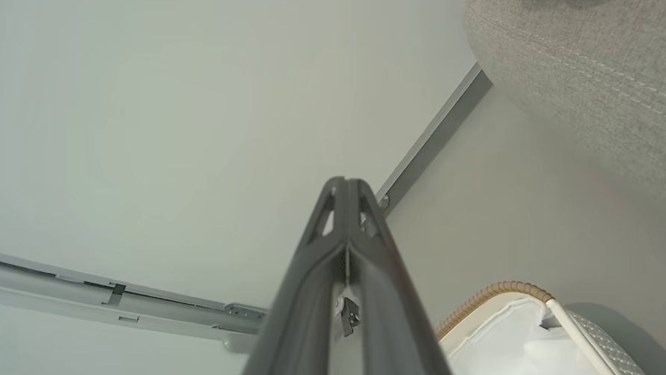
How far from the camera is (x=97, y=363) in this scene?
657 mm

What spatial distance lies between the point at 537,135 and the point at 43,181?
868 mm

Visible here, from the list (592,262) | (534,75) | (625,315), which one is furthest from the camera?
(592,262)

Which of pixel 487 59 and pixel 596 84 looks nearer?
pixel 596 84

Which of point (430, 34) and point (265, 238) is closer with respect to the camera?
point (430, 34)

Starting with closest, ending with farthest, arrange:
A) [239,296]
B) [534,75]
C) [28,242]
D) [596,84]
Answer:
[596,84], [534,75], [28,242], [239,296]

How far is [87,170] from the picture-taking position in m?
0.660

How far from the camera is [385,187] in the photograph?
2.652ft

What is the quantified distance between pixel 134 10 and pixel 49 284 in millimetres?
562

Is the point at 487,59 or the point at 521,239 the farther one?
the point at 521,239

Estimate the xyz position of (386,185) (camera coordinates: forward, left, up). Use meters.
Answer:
(0.803, -0.116, 0.005)

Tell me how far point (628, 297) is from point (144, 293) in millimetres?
896

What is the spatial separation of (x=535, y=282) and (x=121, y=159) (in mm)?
707

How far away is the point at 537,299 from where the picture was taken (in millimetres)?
370

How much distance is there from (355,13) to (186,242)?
58.1cm

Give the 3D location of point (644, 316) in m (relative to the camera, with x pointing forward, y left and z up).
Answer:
(0.405, -0.344, -0.143)

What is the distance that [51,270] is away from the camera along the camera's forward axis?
30.05 inches

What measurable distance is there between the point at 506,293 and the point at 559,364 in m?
0.102

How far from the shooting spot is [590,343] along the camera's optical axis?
306 millimetres

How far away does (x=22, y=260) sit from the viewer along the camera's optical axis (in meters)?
0.752

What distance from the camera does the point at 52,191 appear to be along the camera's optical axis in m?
0.671

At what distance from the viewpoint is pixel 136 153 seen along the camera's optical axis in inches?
25.96

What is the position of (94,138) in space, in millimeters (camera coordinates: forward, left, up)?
(627, 415, 84)
